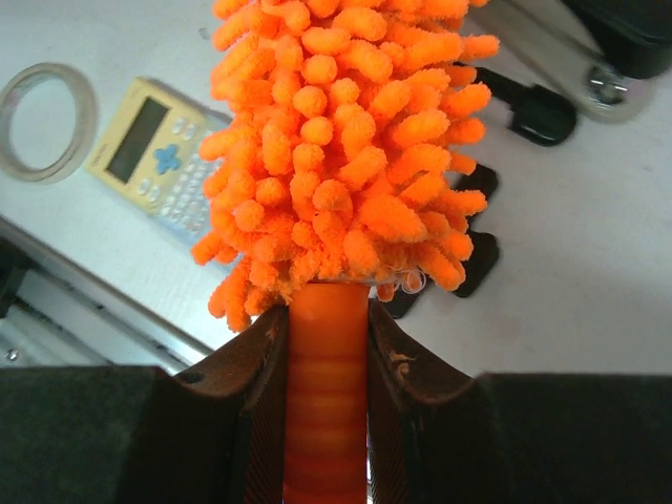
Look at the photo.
Say the depth of the spot at pixel [143, 130]. Answer: Maybe 28 cm.
I'm wondering how far the spot at pixel [521, 139] is from the spot at pixel [313, 482]. Answer: approx 21 cm
Give me the range from the camera to the spot at pixel [313, 482]. Answer: The spot at pixel [313, 482] sits about 11 cm away.
Checking: how far is the spot at pixel [269, 308] from the spot at pixel [466, 377]? Answer: Just about 7 cm.
What distance separates the spot at pixel [269, 308] from the camera? Answer: Roughly 13 cm.
From where this photo was taken, how far away is the spot at pixel [466, 377]? Answer: Around 8 cm.
Find the depth of the spot at pixel [521, 139]. Answer: Approximately 23 cm.
I'd like to know the distance between the spot at pixel [411, 440] and the spot at pixel [143, 130]. Answer: About 29 cm.
